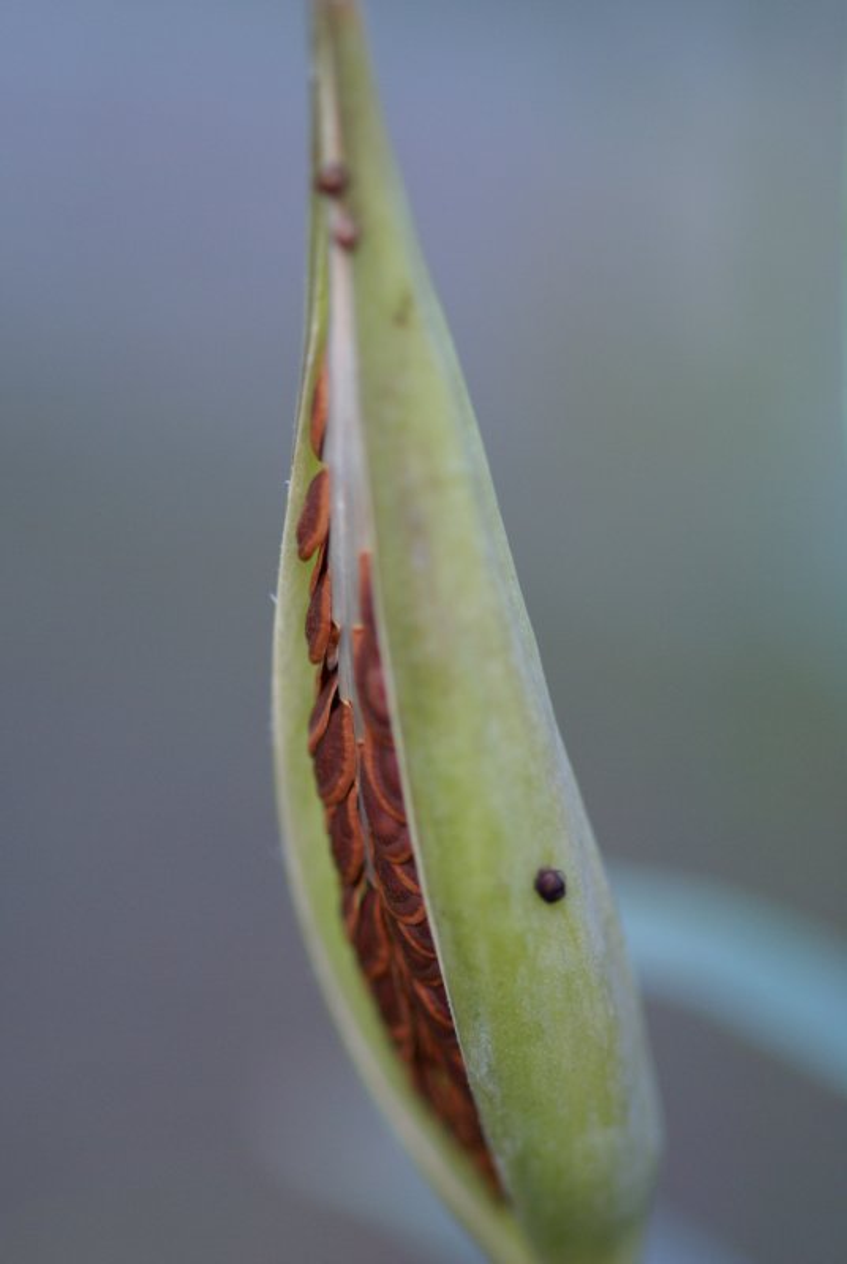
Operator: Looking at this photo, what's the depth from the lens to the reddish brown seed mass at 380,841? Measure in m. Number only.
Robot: 0.100
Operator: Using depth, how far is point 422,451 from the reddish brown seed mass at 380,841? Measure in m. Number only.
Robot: 0.025
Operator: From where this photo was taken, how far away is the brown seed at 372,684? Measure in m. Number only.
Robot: 0.094
